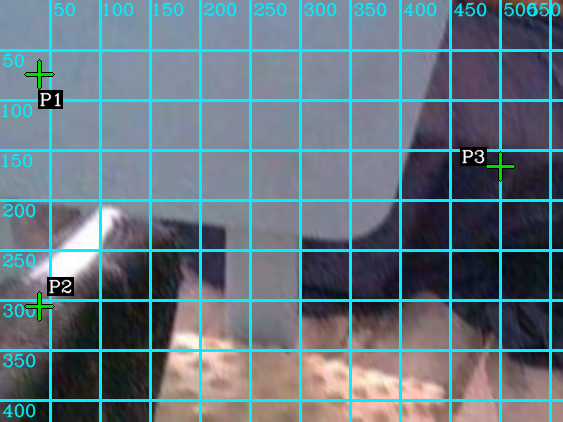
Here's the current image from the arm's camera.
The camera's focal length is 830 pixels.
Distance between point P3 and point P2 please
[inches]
34.6

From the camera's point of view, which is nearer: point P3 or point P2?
point P2

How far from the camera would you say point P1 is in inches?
18.6

